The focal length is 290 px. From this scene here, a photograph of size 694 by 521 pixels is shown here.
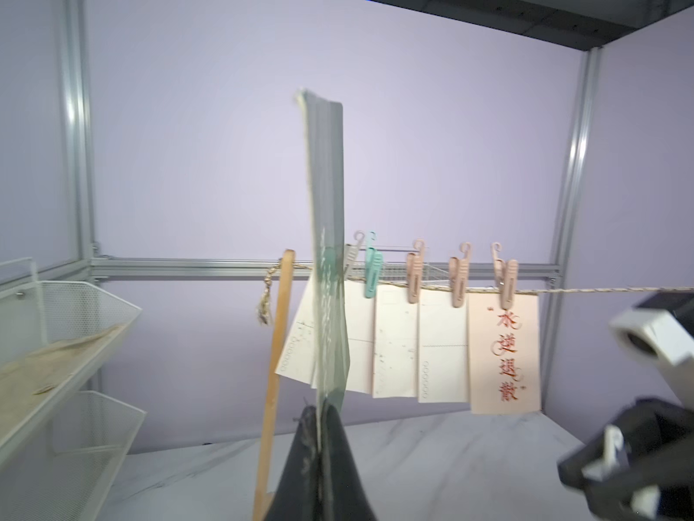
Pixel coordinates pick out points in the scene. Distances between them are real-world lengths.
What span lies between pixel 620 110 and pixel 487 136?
0.32m

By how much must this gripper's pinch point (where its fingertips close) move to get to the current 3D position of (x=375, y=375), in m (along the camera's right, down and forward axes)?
(0.043, 0.090, 0.289)

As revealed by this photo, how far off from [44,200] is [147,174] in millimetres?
166

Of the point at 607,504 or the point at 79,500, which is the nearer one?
the point at 607,504

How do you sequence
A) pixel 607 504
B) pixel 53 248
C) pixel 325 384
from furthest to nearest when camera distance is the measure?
pixel 53 248, pixel 607 504, pixel 325 384

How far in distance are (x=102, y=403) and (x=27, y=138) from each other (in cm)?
39.6

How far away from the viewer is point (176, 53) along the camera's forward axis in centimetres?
53.5

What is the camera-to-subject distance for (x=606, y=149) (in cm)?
80.3

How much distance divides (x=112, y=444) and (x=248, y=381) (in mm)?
292

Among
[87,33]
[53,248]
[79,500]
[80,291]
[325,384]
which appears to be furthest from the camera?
[87,33]

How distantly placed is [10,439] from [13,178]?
35.7cm

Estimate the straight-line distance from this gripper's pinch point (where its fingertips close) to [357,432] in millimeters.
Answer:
734

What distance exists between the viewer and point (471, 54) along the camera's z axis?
2.349ft

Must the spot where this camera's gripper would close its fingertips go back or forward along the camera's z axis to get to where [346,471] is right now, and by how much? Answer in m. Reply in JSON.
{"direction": "back", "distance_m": 0.028}

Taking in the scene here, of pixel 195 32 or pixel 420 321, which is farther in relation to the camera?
pixel 195 32

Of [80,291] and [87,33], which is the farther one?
[87,33]

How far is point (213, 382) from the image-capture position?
660mm

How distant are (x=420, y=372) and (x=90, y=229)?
25.23 inches

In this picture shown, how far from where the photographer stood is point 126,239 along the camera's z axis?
561 mm

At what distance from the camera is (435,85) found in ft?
2.30

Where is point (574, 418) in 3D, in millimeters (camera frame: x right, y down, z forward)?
(638, 417, 884)

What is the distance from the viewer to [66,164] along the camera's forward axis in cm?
48.7

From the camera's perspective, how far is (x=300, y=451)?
0.07 metres

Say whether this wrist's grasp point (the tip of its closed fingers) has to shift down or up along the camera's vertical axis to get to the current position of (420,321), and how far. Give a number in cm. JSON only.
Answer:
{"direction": "down", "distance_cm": 2.4}

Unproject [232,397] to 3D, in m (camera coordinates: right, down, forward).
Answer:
(-0.275, 0.306, 0.680)

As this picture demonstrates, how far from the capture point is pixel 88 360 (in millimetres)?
308

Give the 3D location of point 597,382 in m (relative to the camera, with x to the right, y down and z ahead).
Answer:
(0.658, 0.302, 0.832)
